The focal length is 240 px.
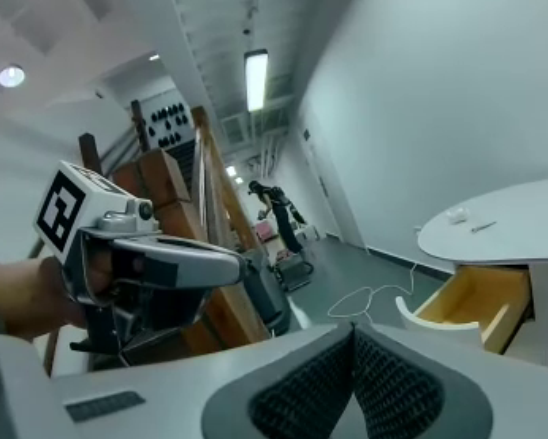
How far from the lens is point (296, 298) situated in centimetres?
256.3

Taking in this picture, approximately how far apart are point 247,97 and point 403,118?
1884mm

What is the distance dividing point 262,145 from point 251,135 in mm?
428

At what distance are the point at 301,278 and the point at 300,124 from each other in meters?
2.206

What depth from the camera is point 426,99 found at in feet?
3.377

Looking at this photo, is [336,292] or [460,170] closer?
[460,170]

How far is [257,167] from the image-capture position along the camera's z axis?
16.596ft

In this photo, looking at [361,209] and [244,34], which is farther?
[361,209]

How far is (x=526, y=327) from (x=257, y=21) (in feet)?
8.722

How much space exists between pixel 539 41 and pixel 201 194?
159.9 cm

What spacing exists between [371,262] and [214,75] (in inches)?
107.63

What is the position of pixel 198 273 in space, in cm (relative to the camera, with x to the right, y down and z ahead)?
(-5.7, 3.9, 18.3)

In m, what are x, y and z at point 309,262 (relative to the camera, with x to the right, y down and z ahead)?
(0.501, 0.630, 3.481)

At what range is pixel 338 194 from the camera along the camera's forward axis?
3081 millimetres

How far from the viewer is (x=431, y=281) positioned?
160.3 centimetres

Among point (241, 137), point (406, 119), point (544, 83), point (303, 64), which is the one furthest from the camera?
point (241, 137)

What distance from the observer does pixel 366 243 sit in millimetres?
2806

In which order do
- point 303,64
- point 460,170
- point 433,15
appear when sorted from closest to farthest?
point 433,15 < point 460,170 < point 303,64

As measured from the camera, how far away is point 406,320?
0.488 metres

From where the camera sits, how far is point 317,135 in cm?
296.7

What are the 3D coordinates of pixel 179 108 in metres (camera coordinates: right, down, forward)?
(-2.706, -2.935, 6.416)

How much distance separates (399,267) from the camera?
82.64 inches

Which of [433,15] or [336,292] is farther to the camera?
[336,292]
